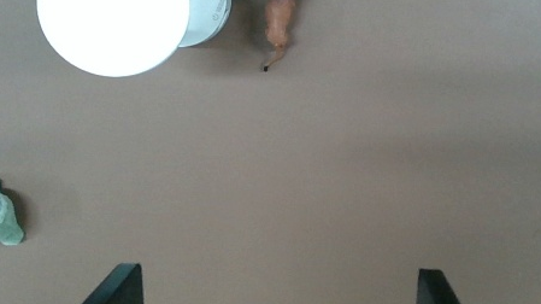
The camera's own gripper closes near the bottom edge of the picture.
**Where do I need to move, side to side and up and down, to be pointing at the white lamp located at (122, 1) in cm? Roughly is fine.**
Left 14 centimeters, up 14 centimeters.

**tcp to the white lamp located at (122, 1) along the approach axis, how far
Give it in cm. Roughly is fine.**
22 centimeters.

